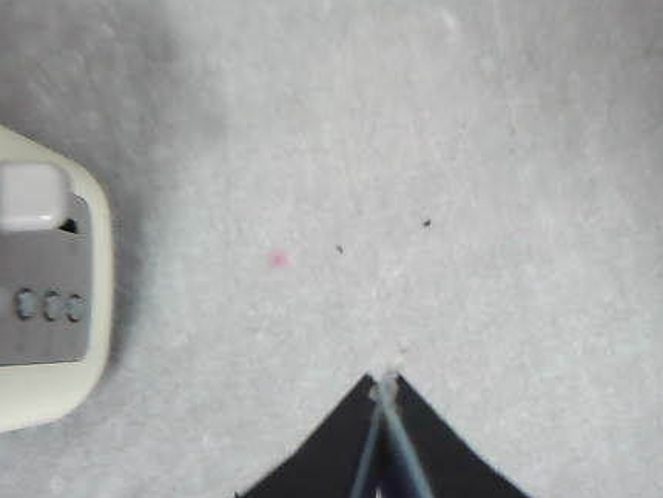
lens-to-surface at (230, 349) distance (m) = 0.41
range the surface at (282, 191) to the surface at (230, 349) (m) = 0.10
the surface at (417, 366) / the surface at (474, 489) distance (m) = 0.31
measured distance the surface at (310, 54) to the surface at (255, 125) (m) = 0.05
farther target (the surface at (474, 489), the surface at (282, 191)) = surface at (282, 191)
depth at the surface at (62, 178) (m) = 0.29
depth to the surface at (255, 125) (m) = 0.42
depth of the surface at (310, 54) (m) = 0.42
